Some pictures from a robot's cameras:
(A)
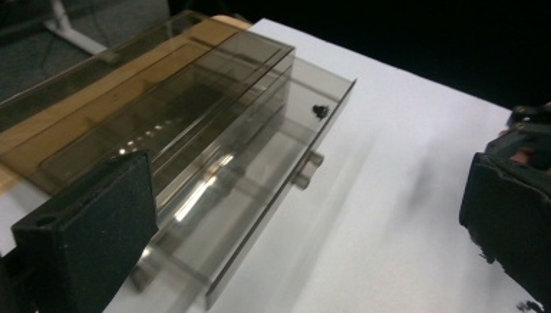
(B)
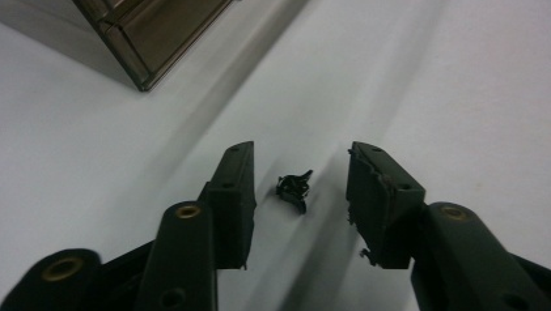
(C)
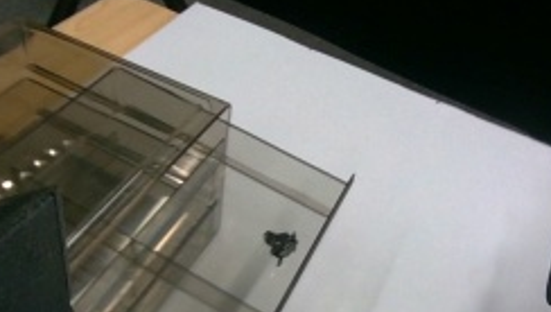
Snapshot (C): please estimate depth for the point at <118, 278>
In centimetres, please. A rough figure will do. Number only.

21

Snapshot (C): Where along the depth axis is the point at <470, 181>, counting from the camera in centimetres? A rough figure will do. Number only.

38

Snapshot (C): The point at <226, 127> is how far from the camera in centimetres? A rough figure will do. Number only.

24

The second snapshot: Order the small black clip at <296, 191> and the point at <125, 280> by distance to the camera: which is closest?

point at <125, 280>

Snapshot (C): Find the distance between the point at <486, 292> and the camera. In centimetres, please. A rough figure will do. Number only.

31

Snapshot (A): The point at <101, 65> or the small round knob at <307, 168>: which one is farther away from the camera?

point at <101, 65>

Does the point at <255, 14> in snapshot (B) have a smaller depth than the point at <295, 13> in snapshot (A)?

yes

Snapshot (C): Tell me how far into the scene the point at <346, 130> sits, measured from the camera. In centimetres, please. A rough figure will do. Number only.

40

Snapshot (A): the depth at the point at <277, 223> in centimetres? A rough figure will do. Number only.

30

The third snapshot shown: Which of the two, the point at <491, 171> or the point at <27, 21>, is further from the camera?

point at <491, 171>

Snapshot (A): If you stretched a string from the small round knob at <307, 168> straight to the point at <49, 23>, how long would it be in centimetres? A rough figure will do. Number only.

186

